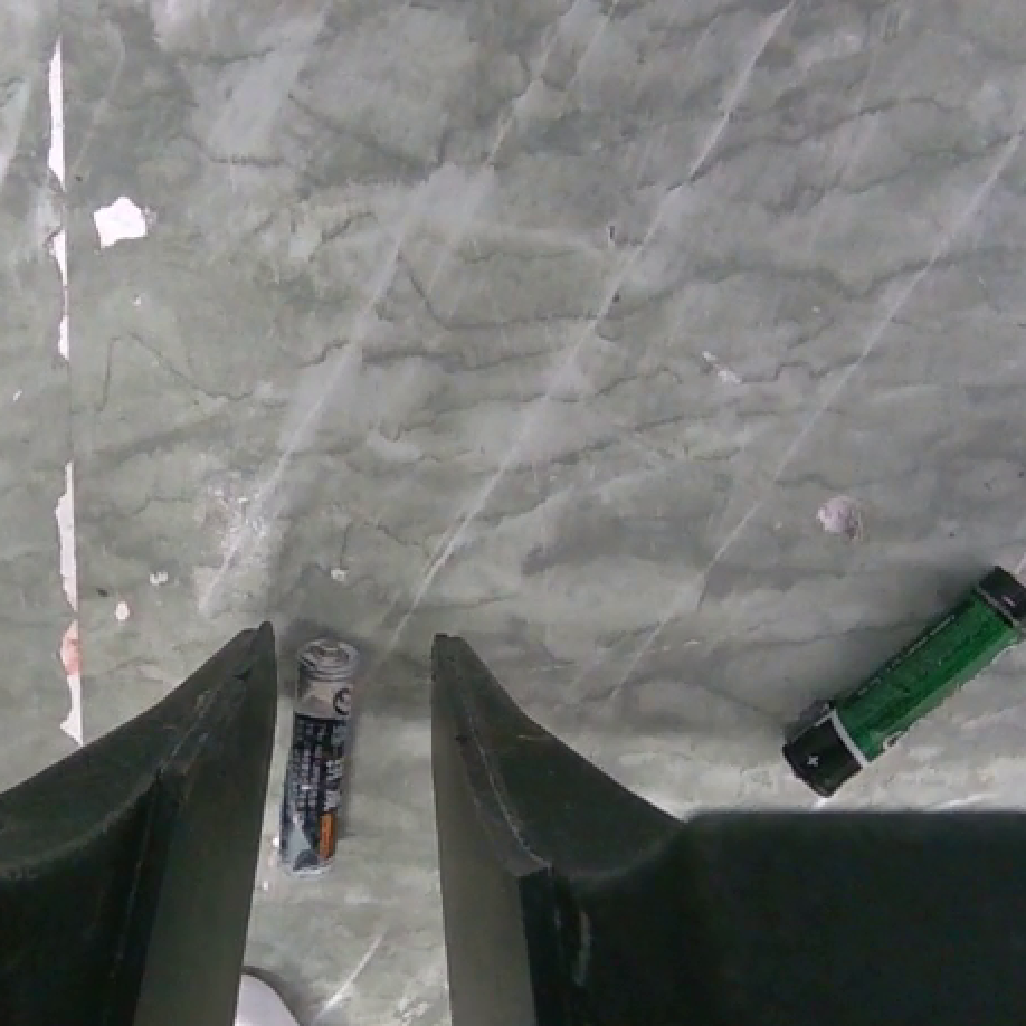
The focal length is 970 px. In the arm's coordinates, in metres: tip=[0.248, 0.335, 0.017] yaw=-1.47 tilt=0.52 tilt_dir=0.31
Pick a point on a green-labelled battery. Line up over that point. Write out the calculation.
Green-labelled battery: at (846, 732)
Going straight down, the gripper lands at: (355, 633)
Offset right in the image: about 0.075 m
Offset up in the image: about -0.011 m
Image right, in the arm's axes = (cos(yaw), sin(yaw)) = (cos(-1.47), sin(-1.47)) = (0.101, -0.995)
Image up, in the arm's axes = (-sin(yaw), cos(yaw)) = (0.995, 0.101)
Move = offset right * image right + offset up * image up = 0.075 * (0.101, -0.995) + (-0.011) * (0.995, 0.101) = (-0.003, -0.076) m
New position = tip + move = (0.248, 0.335) + (-0.003, -0.076) = (0.245, 0.259) m
Distance to move = sqrt((-0.003)^2 + (-0.076)^2) = 0.076 m
Lined up already (within 0.02 m)? 0.076 >= 0.02, so no
